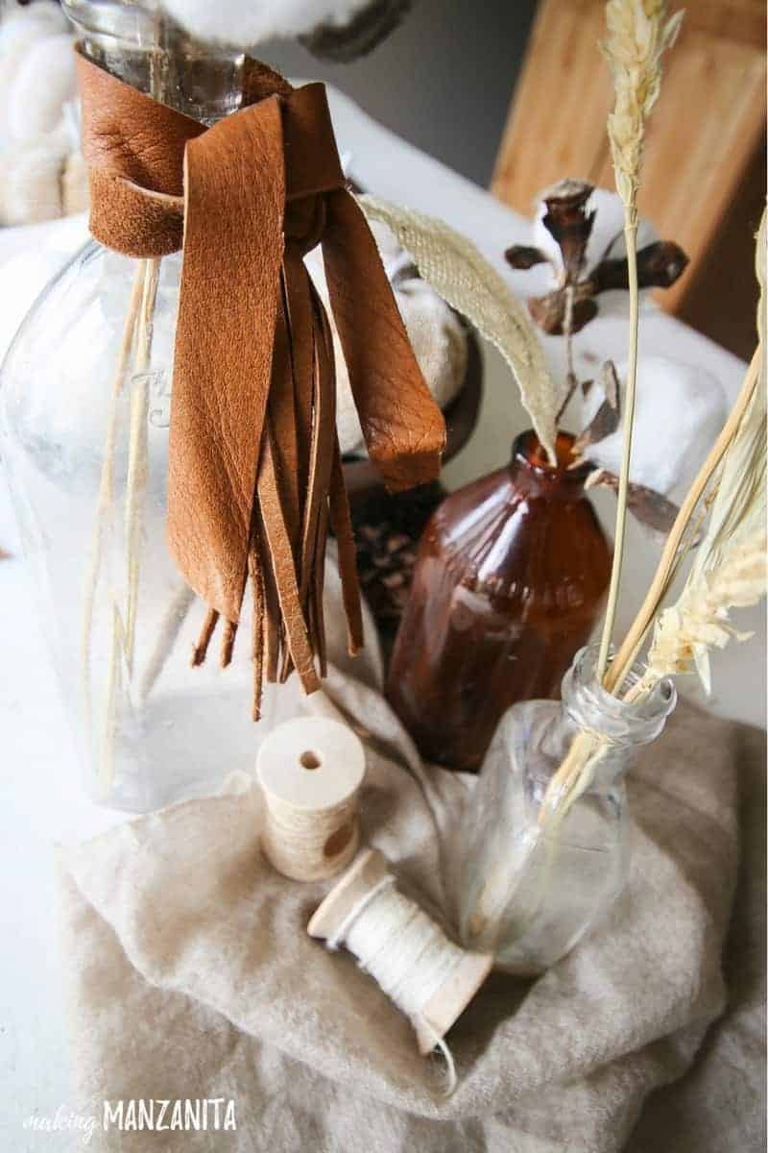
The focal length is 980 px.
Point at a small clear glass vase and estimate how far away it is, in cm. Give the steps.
Location: (546, 835)
Edge pixels: (500, 967), (594, 648)
Span in pixels = √((594 - 500)² + (967 - 648)²) = 333 px
Real span ≈ 9.0 cm
Depth = focal length × real span / span in pixels = 980 × 9.0 / 333 = 26.5 cm
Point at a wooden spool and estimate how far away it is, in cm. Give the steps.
Location: (452, 985)
Edge pixels: (338, 881), (460, 1015)
Span in pixels = √((460 - 338)² + (1015 - 881)²) = 181 px
Real span ≈ 4.8 cm
Depth = focal length × real span / span in pixels = 980 × 4.8 / 181 = 26.0 cm
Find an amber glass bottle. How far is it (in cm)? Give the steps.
Location: (496, 601)
Edge pixels: (427, 759), (570, 436)
Span in pixels = √((570 - 427)² + (759 - 436)²) = 353 px
Real span ≈ 10.8 cm
Depth = focal length × real span / span in pixels = 980 × 10.8 / 353 = 30.0 cm
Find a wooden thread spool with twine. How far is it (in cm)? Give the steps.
Location: (402, 950)
Edge pixels: (342, 876), (455, 1084)
Span in pixels = √((455 - 342)² + (1084 - 876)²) = 237 px
Real span ≈ 6.3 cm
Depth = focal length × real span / span in pixels = 980 × 6.3 / 237 = 26.1 cm
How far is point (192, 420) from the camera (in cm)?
19.5
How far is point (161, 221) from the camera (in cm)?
18.7
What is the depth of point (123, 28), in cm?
18.3
